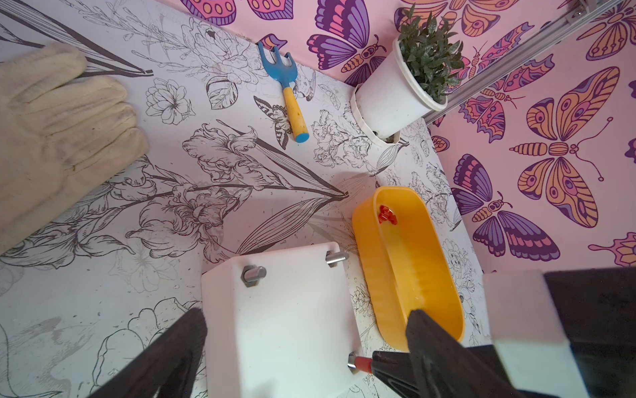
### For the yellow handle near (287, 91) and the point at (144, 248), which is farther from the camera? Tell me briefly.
The yellow handle near (287, 91).

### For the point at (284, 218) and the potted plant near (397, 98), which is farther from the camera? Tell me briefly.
The potted plant near (397, 98).

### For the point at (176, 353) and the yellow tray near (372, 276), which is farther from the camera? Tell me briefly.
The yellow tray near (372, 276).

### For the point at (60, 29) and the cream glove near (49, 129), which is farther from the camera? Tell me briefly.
The point at (60, 29).

